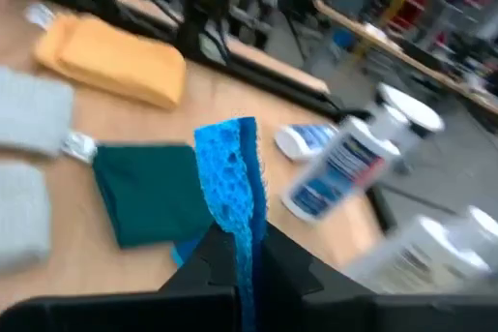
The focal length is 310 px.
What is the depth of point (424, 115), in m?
1.940
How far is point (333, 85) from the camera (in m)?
3.213
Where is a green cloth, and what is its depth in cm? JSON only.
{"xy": [145, 174], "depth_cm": 33.5}
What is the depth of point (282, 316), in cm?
6.9
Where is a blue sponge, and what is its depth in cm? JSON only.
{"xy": [227, 159], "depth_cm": 8.9}
